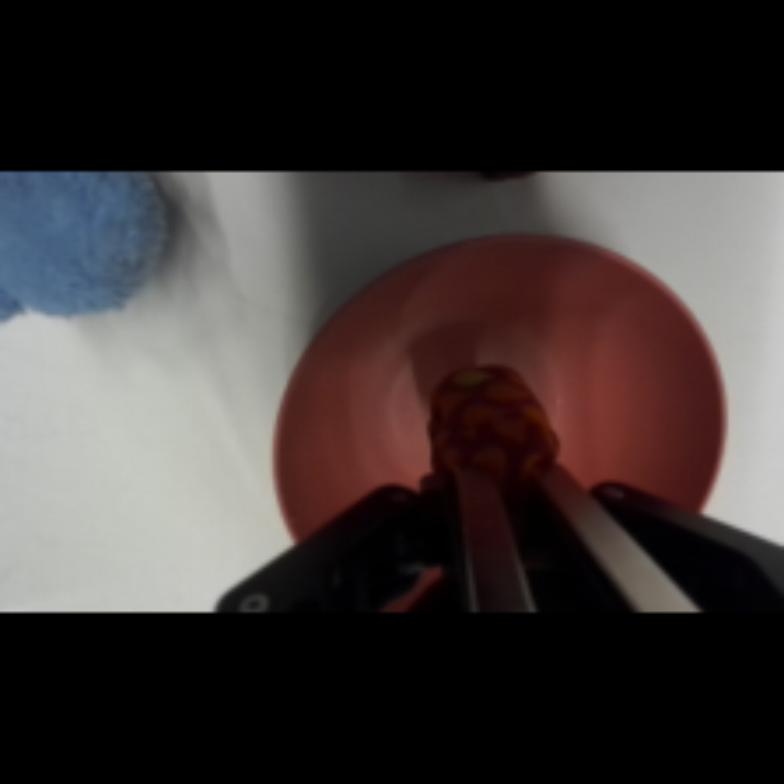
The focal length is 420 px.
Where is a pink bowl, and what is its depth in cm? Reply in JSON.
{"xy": [603, 351], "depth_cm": 18.7}
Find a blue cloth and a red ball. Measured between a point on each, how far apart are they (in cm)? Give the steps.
Blue cloth: at (78, 239), depth ≈ 13.0 cm
Red ball: at (491, 421), depth ≈ 12.1 cm
Gap in the image plane ≈ 13.6 cm
Depth gap = 13.0 − 12.1 = 0.9 cm
Distance = √(gap in the image plane² + depth gap²) = √(13.6² + 0.9²) = 13.6 cm
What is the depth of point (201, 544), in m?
0.243
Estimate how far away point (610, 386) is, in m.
0.194
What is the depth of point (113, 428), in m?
0.218
